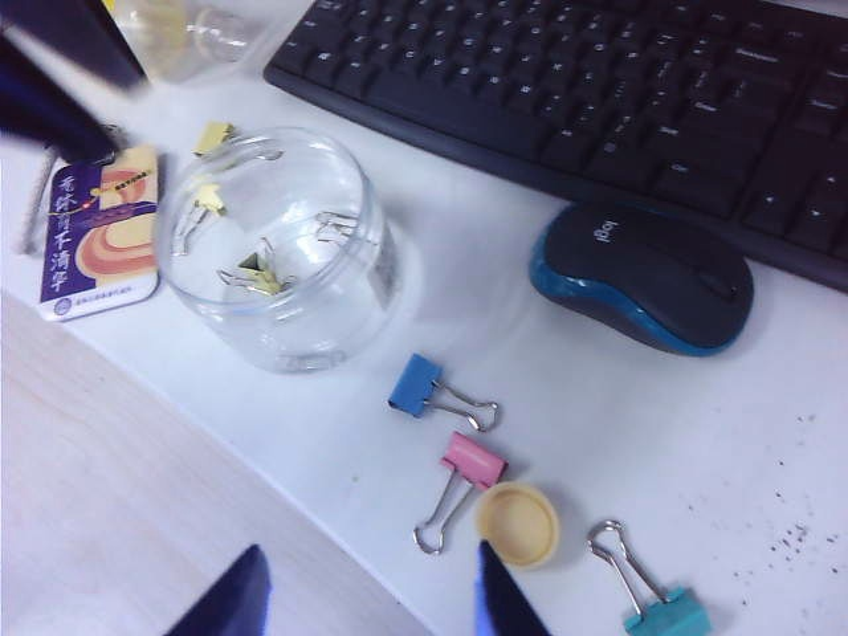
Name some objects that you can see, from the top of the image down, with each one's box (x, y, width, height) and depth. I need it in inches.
black keyboard: [265, 0, 583, 292], 11.6 in
clear plastic jar: [155, 129, 244, 243], 13.3 in
black computer mouse: [530, 203, 223, 152], 9.9 in
blue binder clip: [388, 354, 112, 78], 10.9 in
pink binder clip: [412, 432, 95, 123], 9.9 in
beige round cap: [476, 482, 83, 85], 9.6 in

